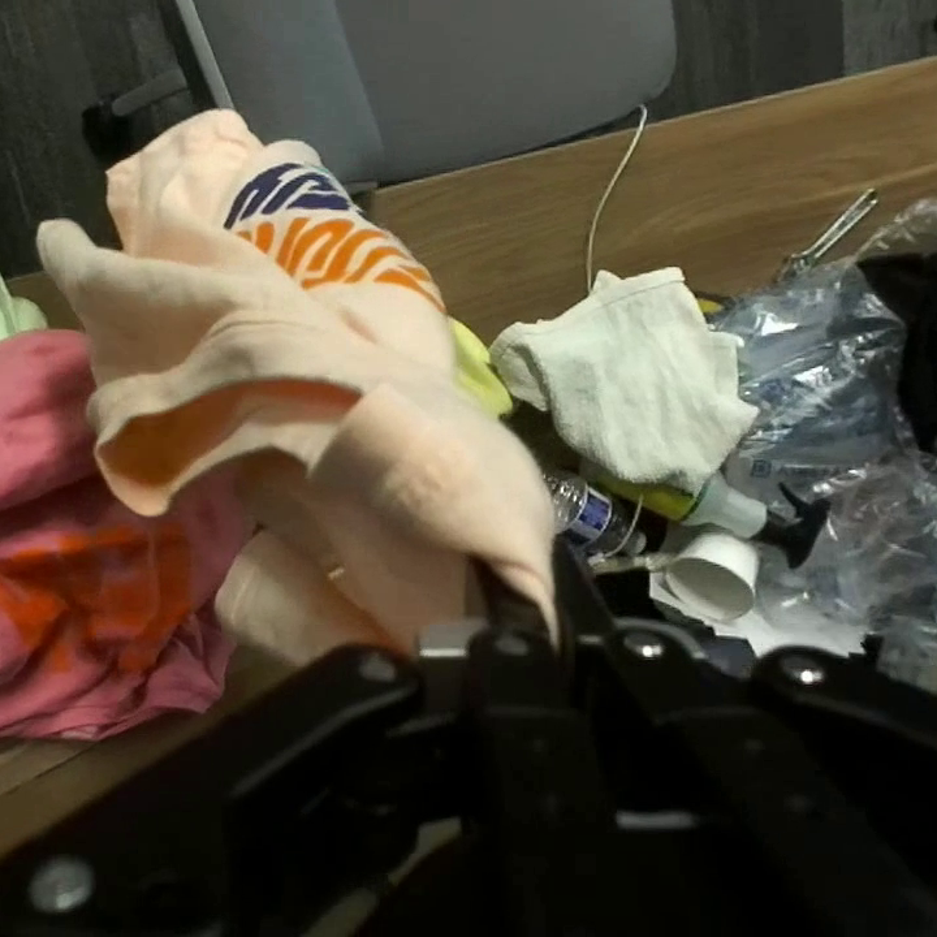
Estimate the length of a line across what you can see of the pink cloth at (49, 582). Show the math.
Physical size ≈ 27.2 cm
Edges: (49, 331), (49, 737)
Size in the image = 737 - 331 = 406 px
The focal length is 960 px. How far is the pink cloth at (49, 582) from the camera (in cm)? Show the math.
Distance from the camera = focal length × physical size / size in the image = 960 × 27.2 / 406 = 64.3 cm
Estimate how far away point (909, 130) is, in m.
1.031
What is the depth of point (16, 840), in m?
0.672
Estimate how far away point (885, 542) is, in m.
1.001
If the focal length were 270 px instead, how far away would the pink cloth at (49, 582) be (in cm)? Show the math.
Distance from the camera = focal length × physical size / size in the image = 270 × 27.2 / 406 = 18.1 cm
